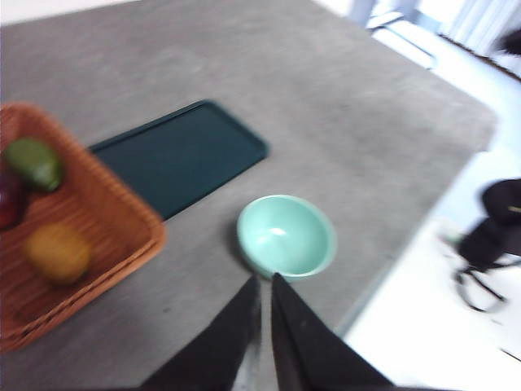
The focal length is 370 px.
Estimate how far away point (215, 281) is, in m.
0.457
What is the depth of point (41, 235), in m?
0.385
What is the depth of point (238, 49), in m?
0.818
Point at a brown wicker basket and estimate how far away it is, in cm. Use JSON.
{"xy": [122, 227], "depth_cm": 43.7}
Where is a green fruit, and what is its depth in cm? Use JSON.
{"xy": [29, 158], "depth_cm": 43.3}
